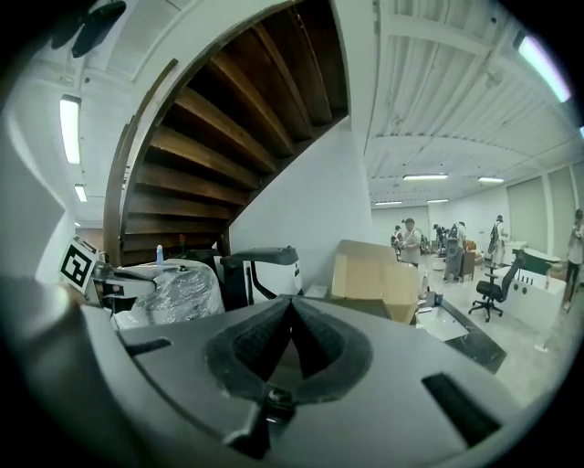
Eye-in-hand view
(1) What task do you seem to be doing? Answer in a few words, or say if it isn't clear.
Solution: No clear task; gripper looks empty
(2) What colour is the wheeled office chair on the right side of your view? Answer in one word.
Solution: Black
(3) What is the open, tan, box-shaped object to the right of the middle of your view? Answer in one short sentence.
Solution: It is an open cardboard box.
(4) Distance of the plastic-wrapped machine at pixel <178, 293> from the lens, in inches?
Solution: 18.1 in.
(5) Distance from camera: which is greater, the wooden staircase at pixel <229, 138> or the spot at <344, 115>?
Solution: The spot at <344, 115>.
